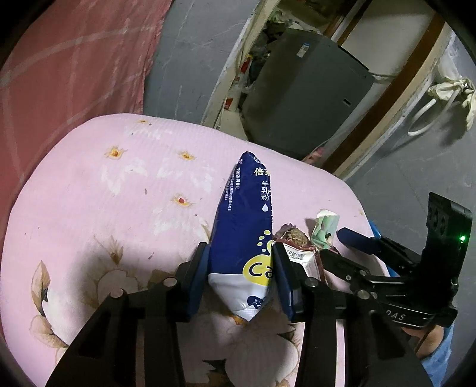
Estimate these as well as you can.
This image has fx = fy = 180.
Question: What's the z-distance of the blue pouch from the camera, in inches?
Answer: The blue pouch sits about 4.2 inches away.

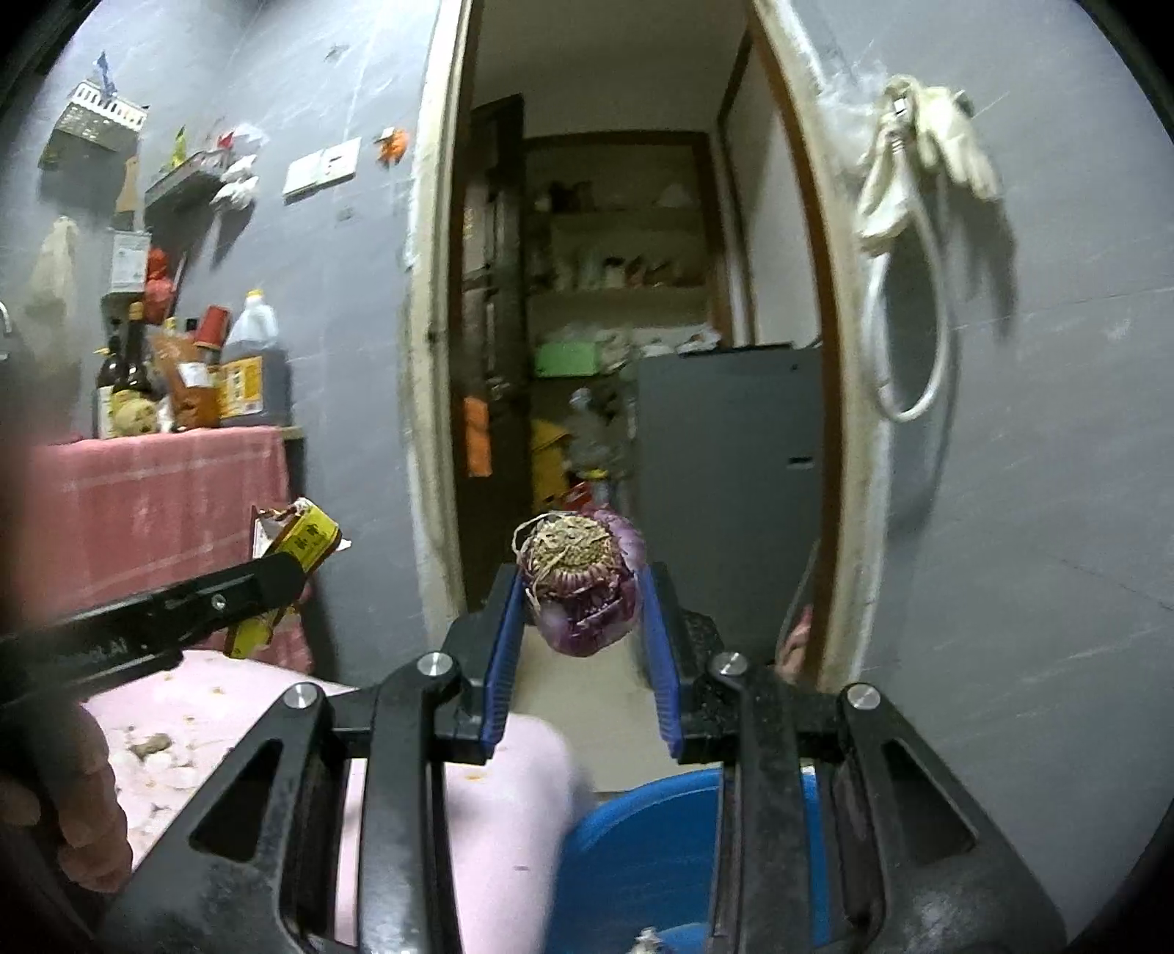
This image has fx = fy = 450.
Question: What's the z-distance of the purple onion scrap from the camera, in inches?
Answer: The purple onion scrap sits about 4.3 inches away.

